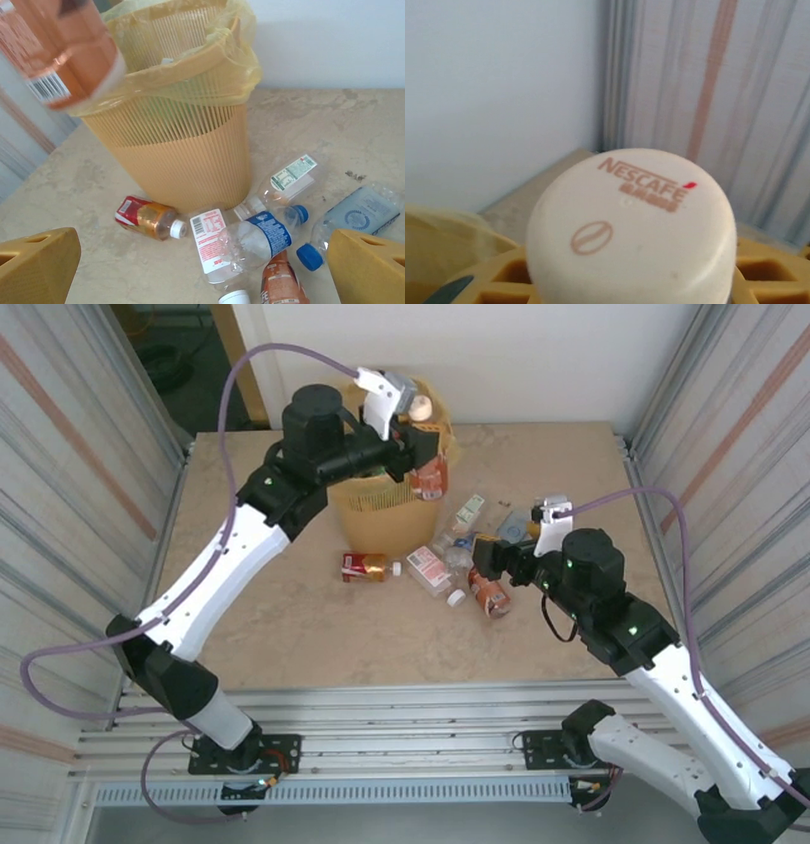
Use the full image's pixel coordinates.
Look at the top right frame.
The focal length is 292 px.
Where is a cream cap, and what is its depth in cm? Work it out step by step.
Location: (632, 226)
Edge pixels: (527, 232), (736, 232)
Apparent size = 736 - 527 = 209 px
Physical size: about 4.1 cm
Distance = focal length * physical size / apparent size = 292 * 4.1 / 209 = 5.7 cm
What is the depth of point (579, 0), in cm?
67.4
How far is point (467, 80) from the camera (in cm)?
52.1
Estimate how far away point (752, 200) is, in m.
0.730
